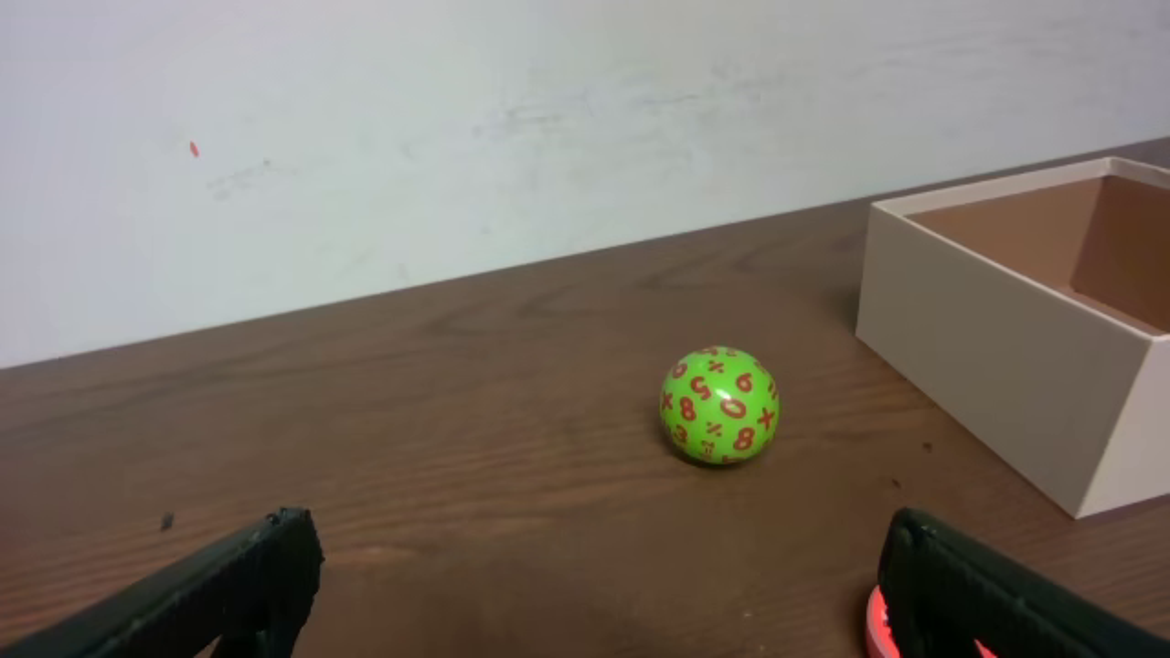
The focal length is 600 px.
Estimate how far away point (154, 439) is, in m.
0.434
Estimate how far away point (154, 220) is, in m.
0.528
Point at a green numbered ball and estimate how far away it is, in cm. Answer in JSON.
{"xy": [721, 399], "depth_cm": 30.9}
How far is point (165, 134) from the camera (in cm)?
49.7
